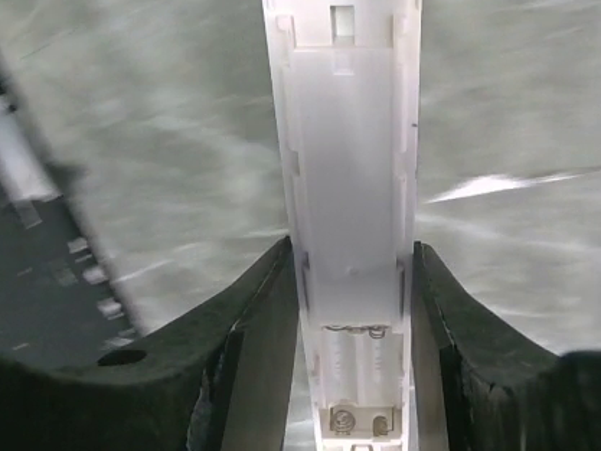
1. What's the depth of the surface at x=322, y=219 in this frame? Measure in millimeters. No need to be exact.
About 131 mm
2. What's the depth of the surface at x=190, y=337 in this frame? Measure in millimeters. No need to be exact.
About 88 mm
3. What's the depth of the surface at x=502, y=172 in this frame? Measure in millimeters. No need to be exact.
About 156 mm
